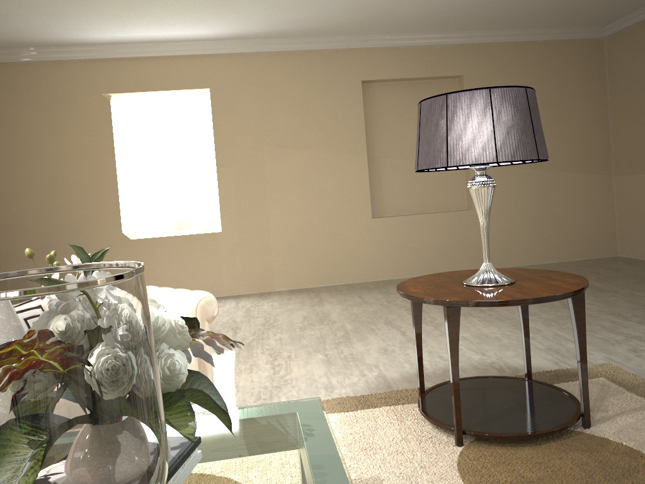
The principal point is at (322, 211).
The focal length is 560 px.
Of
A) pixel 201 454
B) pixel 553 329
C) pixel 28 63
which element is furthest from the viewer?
pixel 28 63

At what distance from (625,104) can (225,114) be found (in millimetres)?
3897

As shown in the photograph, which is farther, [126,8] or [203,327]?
[126,8]

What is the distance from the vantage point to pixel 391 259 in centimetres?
545

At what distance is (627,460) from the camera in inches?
66.1

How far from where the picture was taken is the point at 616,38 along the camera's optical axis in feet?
18.2

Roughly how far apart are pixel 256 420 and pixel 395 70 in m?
4.17

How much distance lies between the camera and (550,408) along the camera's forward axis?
6.50 ft

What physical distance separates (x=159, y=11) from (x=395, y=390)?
11.0 feet

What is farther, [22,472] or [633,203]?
[633,203]

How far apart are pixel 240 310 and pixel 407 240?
185cm

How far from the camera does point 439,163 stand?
6.24ft

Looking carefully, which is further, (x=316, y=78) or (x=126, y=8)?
(x=316, y=78)

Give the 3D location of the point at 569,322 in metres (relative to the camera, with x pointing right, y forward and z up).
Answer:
(1.48, 3.34, -0.66)

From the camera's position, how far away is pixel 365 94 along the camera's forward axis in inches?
218

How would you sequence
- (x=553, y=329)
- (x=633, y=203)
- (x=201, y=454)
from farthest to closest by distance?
(x=633, y=203), (x=553, y=329), (x=201, y=454)

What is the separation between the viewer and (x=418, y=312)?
2.21 m

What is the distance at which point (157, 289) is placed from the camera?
2.27 m

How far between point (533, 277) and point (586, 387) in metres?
0.41

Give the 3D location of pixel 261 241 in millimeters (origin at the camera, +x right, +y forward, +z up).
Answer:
(-575, 5273, -280)

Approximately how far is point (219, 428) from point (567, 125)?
5.10 m

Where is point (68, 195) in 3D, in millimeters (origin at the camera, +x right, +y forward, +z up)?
(-2291, 5028, 148)

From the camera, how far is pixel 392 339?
3259 mm
